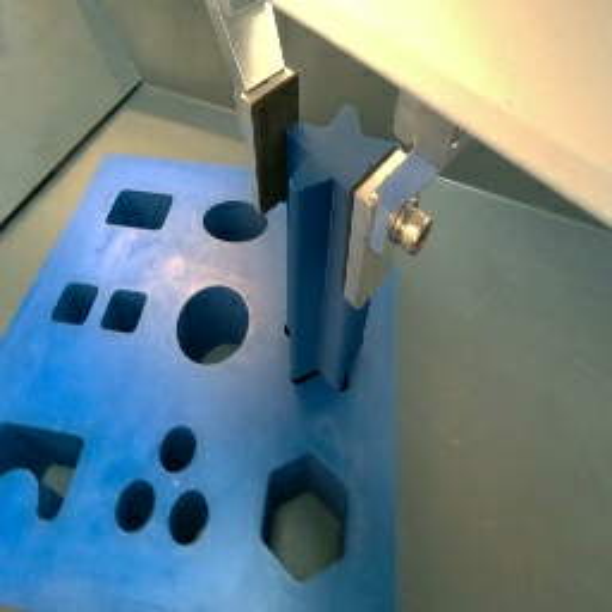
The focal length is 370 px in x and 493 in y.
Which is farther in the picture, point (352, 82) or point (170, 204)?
point (352, 82)

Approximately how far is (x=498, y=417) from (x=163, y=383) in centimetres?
21.4

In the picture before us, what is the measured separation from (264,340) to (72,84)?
33.0 centimetres

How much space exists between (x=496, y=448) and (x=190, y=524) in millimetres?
190

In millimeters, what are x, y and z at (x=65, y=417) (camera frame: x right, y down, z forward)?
(-123, 44, 195)

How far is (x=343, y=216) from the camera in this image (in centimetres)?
12.6

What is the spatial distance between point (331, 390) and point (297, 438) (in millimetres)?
27

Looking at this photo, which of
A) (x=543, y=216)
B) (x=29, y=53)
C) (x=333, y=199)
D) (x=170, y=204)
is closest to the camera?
(x=333, y=199)

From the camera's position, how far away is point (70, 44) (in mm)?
388

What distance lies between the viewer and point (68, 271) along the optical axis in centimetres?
24.1

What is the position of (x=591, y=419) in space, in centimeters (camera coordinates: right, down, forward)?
(19.6, 5.7, 24.7)

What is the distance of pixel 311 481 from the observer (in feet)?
0.693

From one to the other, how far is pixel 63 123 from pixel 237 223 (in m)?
0.229

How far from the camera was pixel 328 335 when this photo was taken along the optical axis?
170 mm

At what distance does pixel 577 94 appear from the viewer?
5.8 centimetres

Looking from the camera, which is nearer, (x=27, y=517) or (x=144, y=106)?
(x=27, y=517)

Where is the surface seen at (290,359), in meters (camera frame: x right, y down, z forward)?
(-0.004, 0.020, 0.186)

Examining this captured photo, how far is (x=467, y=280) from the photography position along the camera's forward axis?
0.302 m

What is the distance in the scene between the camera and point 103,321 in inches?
8.88

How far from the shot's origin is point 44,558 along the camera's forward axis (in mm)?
164

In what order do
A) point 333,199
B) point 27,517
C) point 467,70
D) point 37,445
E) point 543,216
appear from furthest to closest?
point 543,216 > point 37,445 > point 27,517 > point 333,199 > point 467,70

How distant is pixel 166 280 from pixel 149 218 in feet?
0.247

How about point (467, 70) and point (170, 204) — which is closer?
point (467, 70)
